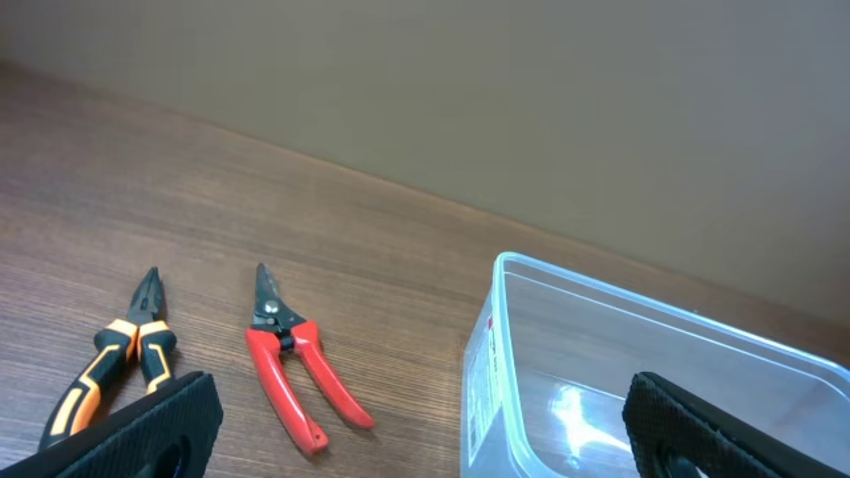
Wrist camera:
**Question:** Hit the yellow-handled pliers at (140, 333) from its right side, as seen in the image: would it move toward the picture's middle?
**Answer:** No.

**Question:** If you subtract the horizontal image position of the red-handled pliers at (282, 331) from that of the yellow-handled pliers at (140, 333), measured from the left edge, is the result positive?
**Answer:** No.

